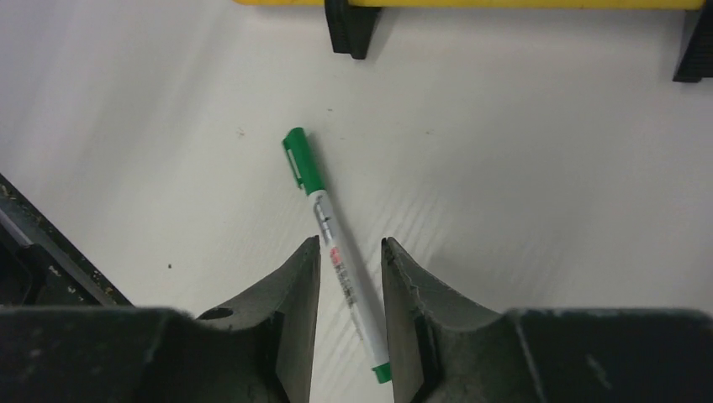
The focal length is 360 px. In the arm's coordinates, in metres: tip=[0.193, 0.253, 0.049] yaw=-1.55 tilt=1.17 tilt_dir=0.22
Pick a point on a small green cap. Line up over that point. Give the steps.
Small green cap: at (295, 144)
Where the gripper would land: (384, 252)
Offset right in the image ≈ -0.047 m
Offset up in the image ≈ 0.061 m
Image right, in the arm's axes = (cos(yaw), sin(yaw)) = (cos(-1.55), sin(-1.55)) = (0.021, -1.000)
Image up, in the arm's axes = (-sin(yaw), cos(yaw)) = (1.000, 0.021)
Move = offset right × image right + offset up × image up = -0.047 × (0.021, -1.000) + 0.061 × (1.000, 0.021) = (0.060, 0.048) m
Goal = tip + move = (0.193, 0.253) + (0.060, 0.048) = (0.253, 0.301) m
Length of the move = √(0.060² + 0.048²) = 0.077 m
Lined up to begin with (within 0.02 m)? 0.077 ≥ 0.02, so no
